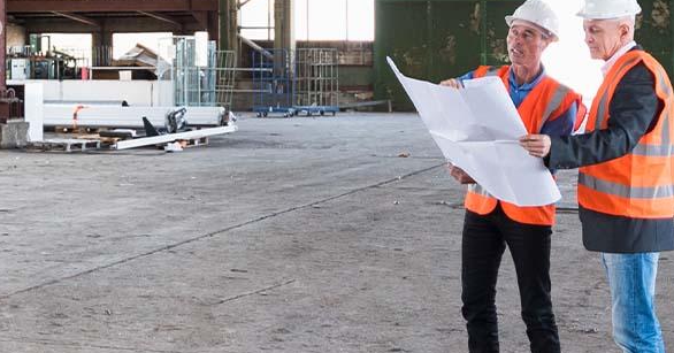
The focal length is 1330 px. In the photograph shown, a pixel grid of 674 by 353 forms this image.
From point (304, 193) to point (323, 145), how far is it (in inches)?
316

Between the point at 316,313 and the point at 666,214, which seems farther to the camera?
the point at 316,313

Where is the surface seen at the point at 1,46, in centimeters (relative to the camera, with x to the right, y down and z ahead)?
(-559, -218, 2180)

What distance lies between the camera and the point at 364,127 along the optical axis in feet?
94.0

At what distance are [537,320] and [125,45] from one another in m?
35.0

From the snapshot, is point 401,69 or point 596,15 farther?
point 401,69

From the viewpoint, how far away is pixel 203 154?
20.4 meters

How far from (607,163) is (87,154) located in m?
16.3

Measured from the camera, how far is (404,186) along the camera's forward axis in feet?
51.1

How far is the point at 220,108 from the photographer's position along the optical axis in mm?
24961

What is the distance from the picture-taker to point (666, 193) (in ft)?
15.6

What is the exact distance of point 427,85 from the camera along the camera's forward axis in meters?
4.79

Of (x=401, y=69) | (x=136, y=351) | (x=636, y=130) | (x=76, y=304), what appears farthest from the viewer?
(x=401, y=69)

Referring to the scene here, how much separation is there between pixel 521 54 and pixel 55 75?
33638 mm

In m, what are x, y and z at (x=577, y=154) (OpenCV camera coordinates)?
(0.82, -0.07, 4.61)

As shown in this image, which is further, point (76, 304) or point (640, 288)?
point (76, 304)

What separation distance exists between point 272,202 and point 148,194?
1.54 metres

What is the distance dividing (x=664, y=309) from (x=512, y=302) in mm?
877

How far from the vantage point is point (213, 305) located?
7967mm

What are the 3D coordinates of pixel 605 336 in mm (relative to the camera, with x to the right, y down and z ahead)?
(1423, 852, 7210)

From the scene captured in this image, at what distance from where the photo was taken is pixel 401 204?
13751 millimetres

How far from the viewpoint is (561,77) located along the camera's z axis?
5352 millimetres

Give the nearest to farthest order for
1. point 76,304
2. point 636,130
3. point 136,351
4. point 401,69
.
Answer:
1. point 636,130
2. point 136,351
3. point 76,304
4. point 401,69
